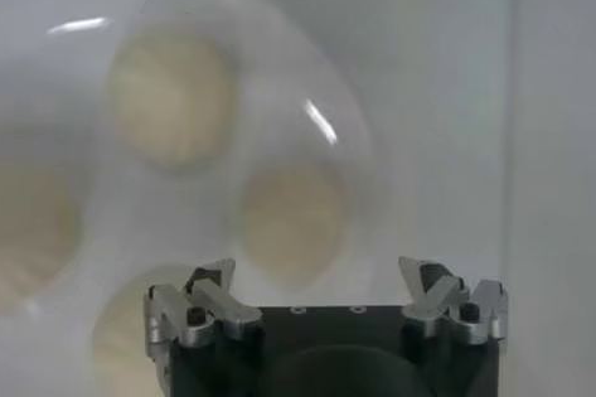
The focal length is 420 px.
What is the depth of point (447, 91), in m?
0.420
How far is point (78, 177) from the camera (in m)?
0.257
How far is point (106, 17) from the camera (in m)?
0.266
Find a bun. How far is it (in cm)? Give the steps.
Location: (173, 97)
Edge pixels: (172, 30), (172, 166)
Size in pixels = 166 - 30 = 136 px
True size ≈ 9.4 cm
Distance from the camera = focal length * true size / size in pixels = 420 * 9.4 / 136 = 29.0 cm
